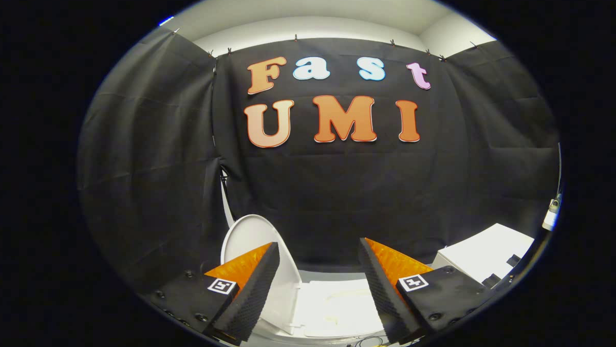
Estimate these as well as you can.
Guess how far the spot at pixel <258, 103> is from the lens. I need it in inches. Approx. 39.8 inches.
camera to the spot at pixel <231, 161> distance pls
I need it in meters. Approx. 1.107 meters.
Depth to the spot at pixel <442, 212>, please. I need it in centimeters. Approx. 101.8 centimeters.
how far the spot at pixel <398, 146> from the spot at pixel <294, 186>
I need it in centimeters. Approx. 78.1 centimeters.
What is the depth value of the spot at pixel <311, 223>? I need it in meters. Approx. 1.180 meters.
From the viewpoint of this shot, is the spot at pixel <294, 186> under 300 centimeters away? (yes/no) Yes.
